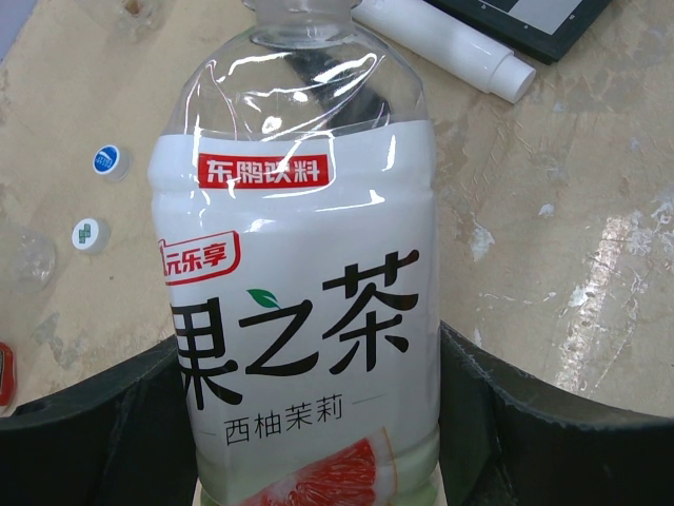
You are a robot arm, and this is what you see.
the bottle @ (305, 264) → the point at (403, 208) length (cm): 2.4
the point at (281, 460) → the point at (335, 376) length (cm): 2.5
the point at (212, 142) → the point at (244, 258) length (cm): 2.4
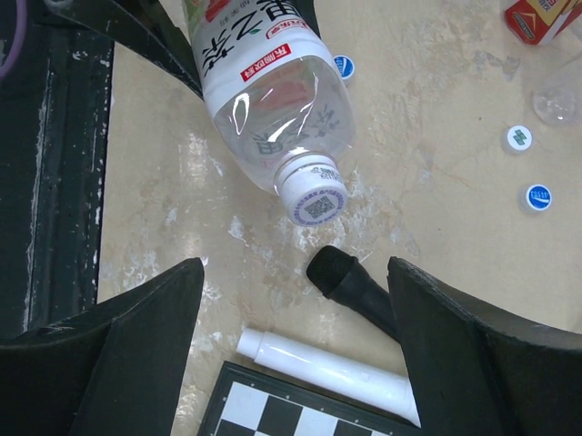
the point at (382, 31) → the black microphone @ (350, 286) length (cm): 29.6
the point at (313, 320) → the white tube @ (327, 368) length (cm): 5.1
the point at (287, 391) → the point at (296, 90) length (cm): 28.4
